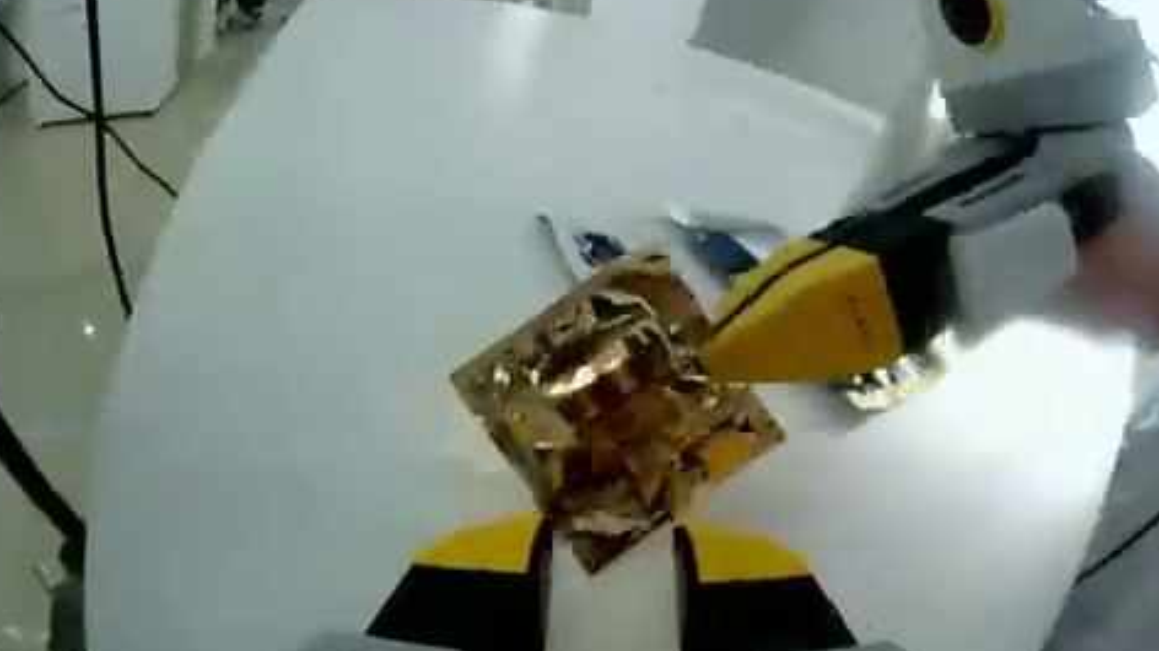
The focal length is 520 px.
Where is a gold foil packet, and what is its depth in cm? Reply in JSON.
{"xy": [595, 396], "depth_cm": 11.7}
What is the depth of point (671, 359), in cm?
12.0
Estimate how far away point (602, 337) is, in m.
0.12
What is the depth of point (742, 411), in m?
0.12
